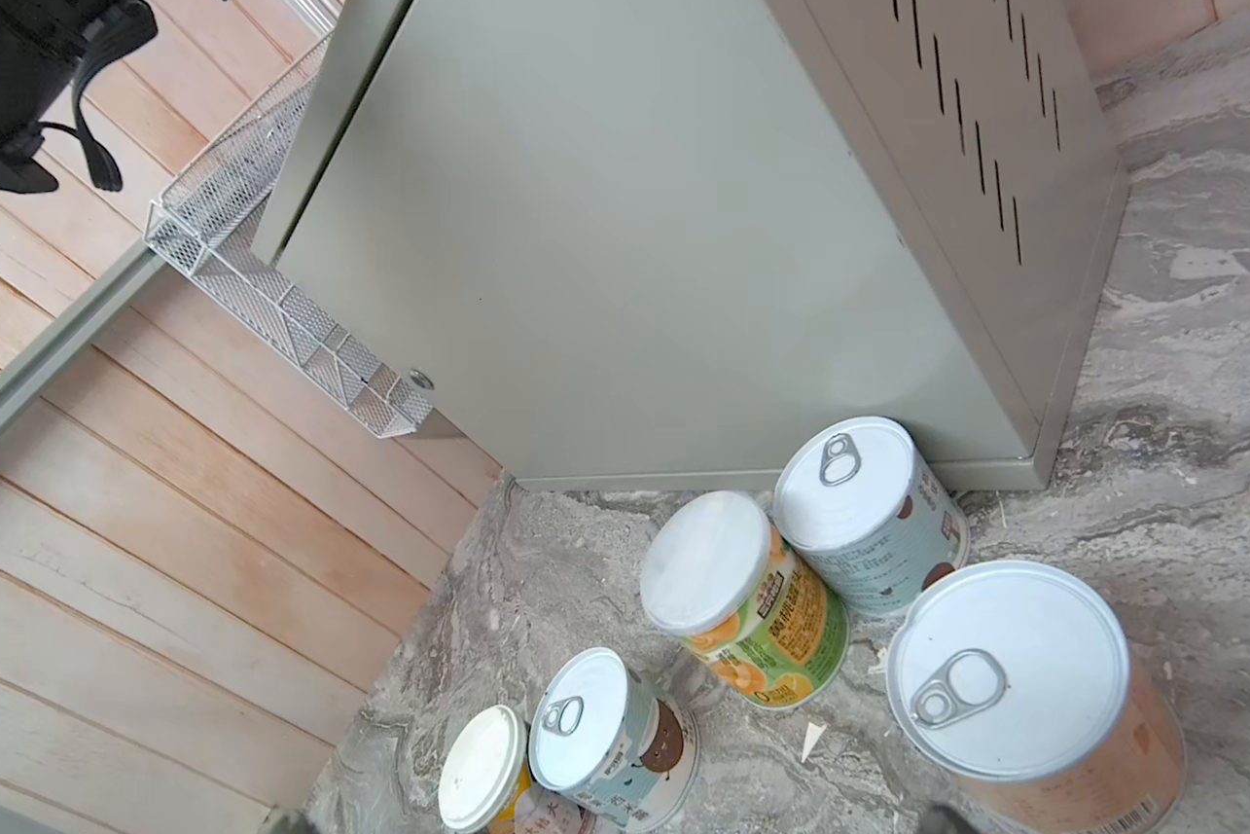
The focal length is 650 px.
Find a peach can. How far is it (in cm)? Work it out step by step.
Pixel: (1025, 690)
Endpoints: (966, 791), (1119, 621)
Size in pixels = sqrt((1119 - 966)**2 + (791 - 621)**2) = 229 px
Real size ~ 6.9 cm
Depth = focal length * real size / size in pixels = 650 * 6.9 / 229 = 19.6 cm
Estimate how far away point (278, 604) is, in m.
0.746
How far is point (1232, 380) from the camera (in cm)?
28.2
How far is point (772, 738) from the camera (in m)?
0.336
